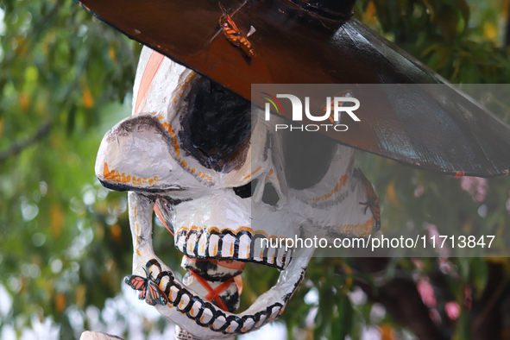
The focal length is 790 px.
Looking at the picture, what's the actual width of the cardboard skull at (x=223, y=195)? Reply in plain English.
The cardboard skull at (x=223, y=195) measures 45 cm across.
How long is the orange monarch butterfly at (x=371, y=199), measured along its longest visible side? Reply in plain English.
End to end, the orange monarch butterfly at (x=371, y=199) spans about 12 cm.
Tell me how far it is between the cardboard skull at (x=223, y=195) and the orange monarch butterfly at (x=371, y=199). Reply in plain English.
The distance separating the cardboard skull at (x=223, y=195) and the orange monarch butterfly at (x=371, y=199) is roughly 34 cm.
